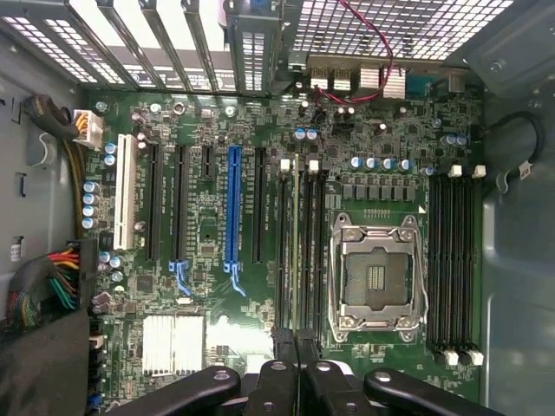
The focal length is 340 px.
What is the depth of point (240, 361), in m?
0.269
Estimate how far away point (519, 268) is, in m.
0.251
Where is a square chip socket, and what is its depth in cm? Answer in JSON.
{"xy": [376, 292], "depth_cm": 27.6}
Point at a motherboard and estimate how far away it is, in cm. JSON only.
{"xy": [247, 217], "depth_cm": 27.3}
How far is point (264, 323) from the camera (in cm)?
27.1
